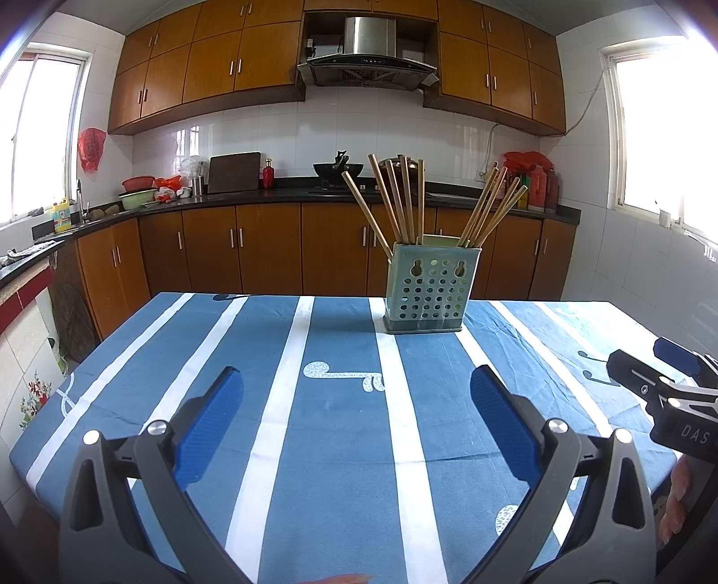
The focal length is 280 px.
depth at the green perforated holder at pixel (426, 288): 39 centimeters.
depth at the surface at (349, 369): 34 centimeters.
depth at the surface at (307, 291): 161 centimeters.
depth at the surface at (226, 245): 145 centimeters.
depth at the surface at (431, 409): 27 centimeters.
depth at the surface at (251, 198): 138 centimeters.
